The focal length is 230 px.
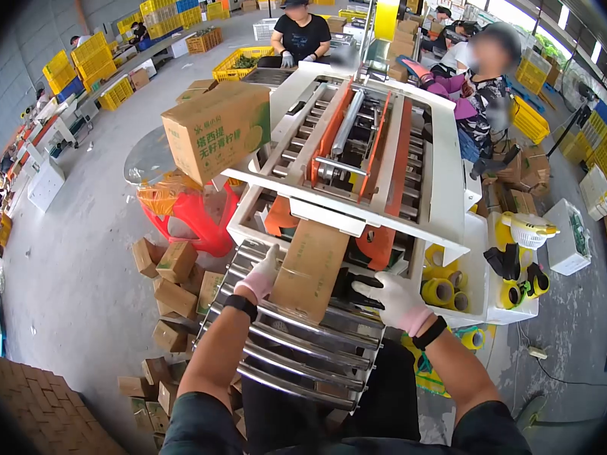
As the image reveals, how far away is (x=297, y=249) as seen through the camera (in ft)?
1.43

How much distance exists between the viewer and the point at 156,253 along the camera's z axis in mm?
1092

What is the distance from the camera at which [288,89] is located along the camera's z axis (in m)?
0.61

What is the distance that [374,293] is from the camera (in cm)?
39.2

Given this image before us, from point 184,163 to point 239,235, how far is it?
276 millimetres

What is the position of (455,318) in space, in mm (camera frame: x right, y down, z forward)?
(582, 356, 703)

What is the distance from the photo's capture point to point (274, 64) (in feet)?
4.93

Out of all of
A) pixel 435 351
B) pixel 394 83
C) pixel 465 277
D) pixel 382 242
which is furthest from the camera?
pixel 465 277

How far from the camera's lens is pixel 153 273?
1.05 m

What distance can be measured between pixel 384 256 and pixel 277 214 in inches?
10.34

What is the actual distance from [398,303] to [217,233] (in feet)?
2.88

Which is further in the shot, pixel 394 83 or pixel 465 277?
pixel 465 277

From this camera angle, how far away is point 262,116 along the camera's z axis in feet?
1.32

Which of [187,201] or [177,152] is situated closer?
[177,152]

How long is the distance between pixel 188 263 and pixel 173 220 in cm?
36.3

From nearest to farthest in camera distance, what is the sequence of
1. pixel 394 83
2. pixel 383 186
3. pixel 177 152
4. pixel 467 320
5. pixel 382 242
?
pixel 177 152
pixel 383 186
pixel 382 242
pixel 394 83
pixel 467 320

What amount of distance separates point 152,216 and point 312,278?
0.90 meters

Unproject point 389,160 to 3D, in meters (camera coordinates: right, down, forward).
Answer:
(0.181, -0.141, 0.451)

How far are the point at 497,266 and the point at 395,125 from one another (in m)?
0.79

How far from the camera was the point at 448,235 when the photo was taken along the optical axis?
0.37 metres

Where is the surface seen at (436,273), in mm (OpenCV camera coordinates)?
(648, 232, 989)

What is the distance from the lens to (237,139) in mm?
383

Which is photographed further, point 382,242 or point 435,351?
point 382,242
